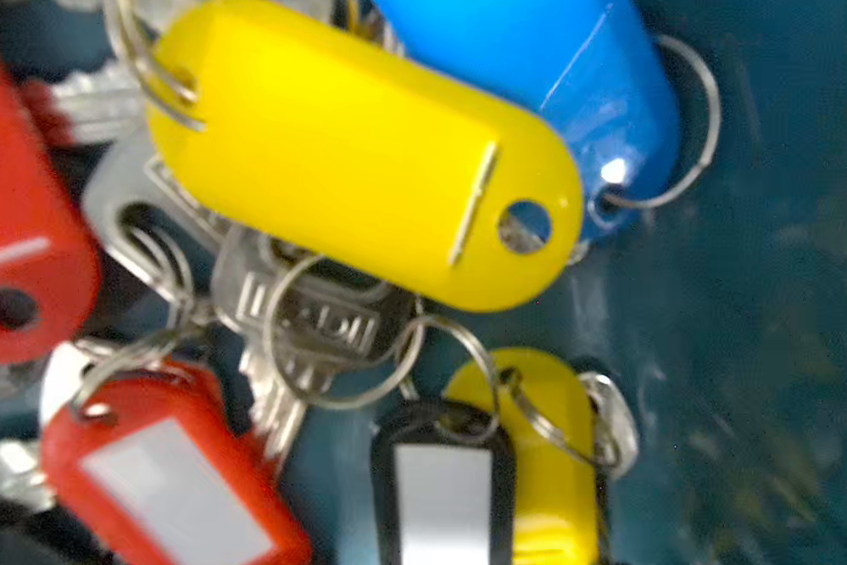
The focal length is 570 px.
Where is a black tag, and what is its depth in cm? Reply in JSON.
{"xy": [445, 479], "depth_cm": 7.7}
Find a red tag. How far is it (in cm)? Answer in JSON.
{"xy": [168, 486], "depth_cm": 7.9}
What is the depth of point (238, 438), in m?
0.082
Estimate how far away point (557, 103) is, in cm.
5.9
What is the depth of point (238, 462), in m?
0.080
